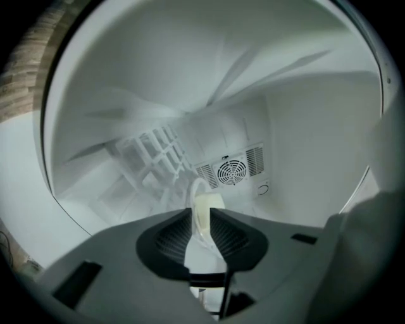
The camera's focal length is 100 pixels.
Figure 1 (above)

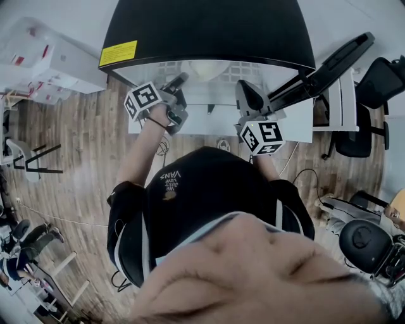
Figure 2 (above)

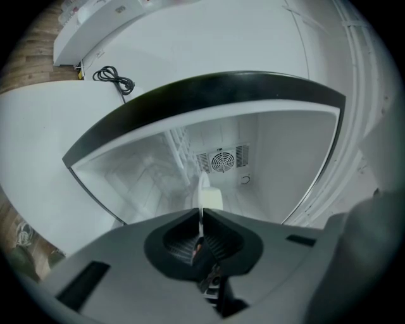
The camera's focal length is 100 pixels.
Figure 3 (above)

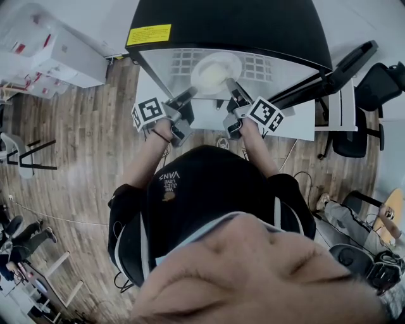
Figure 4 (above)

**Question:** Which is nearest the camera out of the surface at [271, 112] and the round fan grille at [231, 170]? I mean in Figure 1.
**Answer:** surface at [271, 112]

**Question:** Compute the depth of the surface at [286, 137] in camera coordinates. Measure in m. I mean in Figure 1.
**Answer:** 0.158

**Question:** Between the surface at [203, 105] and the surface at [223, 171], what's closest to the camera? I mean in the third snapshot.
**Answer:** surface at [203, 105]

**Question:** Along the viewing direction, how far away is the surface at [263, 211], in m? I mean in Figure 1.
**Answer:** 0.272

